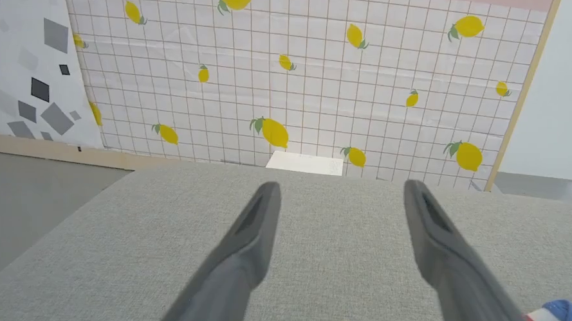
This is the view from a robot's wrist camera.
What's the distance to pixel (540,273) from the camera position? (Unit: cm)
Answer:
27.3 centimetres
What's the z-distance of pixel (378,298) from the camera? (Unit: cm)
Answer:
25.8 centimetres
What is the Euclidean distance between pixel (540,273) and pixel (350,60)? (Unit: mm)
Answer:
691 millimetres
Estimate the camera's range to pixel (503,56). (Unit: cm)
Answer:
75.2 centimetres
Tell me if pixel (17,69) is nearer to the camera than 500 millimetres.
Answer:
No
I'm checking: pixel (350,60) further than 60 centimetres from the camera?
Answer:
Yes
